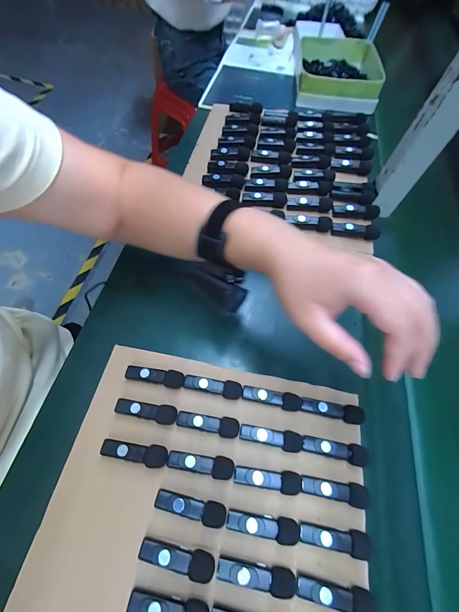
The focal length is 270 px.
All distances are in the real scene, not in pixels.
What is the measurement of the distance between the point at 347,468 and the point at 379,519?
0.046 meters

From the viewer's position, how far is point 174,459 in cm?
26.5

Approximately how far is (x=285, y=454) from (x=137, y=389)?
17.3 cm

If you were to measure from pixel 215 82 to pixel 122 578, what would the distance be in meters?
1.038

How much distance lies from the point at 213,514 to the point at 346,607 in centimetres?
12.5

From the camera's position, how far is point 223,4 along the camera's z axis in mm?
767

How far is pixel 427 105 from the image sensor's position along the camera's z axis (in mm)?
328

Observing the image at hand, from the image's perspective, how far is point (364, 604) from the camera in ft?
0.719

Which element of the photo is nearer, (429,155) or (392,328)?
(392,328)

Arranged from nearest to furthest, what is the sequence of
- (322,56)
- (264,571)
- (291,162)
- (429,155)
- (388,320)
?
(388,320)
(264,571)
(429,155)
(291,162)
(322,56)

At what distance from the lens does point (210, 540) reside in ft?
0.803

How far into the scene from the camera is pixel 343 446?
0.275 meters

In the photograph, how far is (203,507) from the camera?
0.247 m

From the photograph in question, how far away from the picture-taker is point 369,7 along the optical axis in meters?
0.855

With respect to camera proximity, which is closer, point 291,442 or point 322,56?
point 291,442

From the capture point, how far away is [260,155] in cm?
43.8

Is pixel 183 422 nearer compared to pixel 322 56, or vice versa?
pixel 183 422

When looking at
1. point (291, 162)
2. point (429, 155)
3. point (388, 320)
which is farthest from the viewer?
point (291, 162)

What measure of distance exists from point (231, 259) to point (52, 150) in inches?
6.70

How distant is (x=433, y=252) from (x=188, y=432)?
1.898 meters

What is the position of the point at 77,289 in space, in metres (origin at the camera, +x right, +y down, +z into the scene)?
(-0.672, -0.074, 1.184)

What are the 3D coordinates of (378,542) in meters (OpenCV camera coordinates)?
(0.134, 0.212, 0.240)

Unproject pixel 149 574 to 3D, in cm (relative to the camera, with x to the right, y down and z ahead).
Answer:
(-6.8, 22.9, 22.8)
